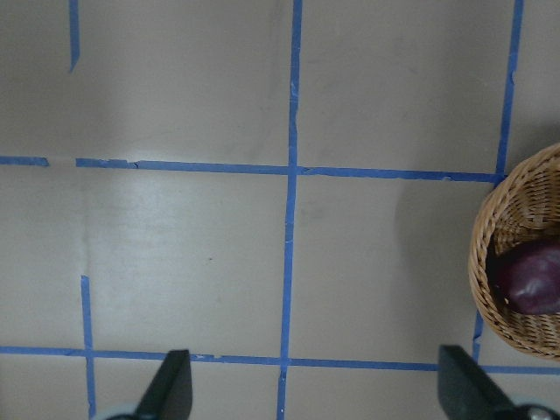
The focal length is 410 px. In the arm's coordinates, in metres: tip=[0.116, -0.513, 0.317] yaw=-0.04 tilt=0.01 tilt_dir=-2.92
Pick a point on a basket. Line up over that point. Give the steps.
Basket: at (520, 212)
Where the gripper would land: (296, 228)
Error right in the image ≈ 0.251 m
Error up in the image ≈ 0.017 m
Image right, in the arm's axes = (cos(yaw), sin(yaw)) = (cos(-0.04), sin(-0.04)) = (0.999, -0.040)
Image up, in the arm's axes = (-sin(yaw), cos(yaw)) = (0.040, 0.999)
Move = error right · image right + error up · image up = 0.251 · (0.999, -0.040) + 0.017 · (0.040, 0.999) = (0.251, 0.007) m
Goal = tip + move = (0.116, -0.513) + (0.251, 0.007) = (0.367, -0.506) m
Distance to move = √(0.251² + 0.007²) = 0.251 m
Lined up before the move (within 0.02 m)? 0.251 ≥ 0.02, so no
